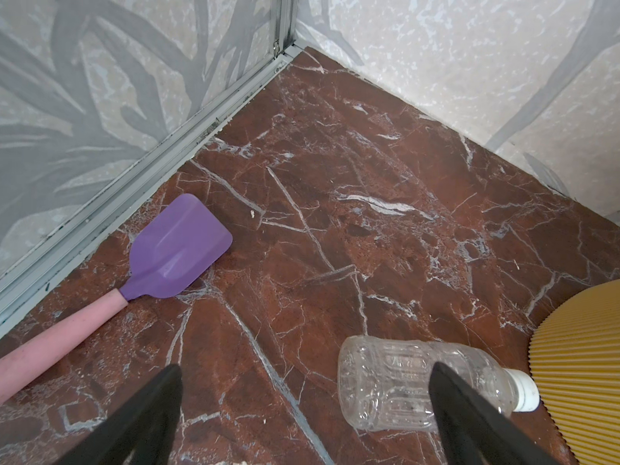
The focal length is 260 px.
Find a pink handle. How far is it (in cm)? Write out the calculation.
Location: (10, 373)
Edge pixels: (32, 338), (49, 366)
Apparent span = √((49 − 32)² + (366 − 338)²) = 33 px
Real span ≈ 2.3 cm
Distance = focal length × real span / apparent span = 260 × 2.3 / 33 = 18.1 cm
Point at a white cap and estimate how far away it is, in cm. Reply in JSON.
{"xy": [529, 399], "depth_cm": 21.6}
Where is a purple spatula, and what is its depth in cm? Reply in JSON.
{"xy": [178, 246], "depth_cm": 24.3}
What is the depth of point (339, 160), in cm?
34.1
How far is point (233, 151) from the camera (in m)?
0.319
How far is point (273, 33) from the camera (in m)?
0.446
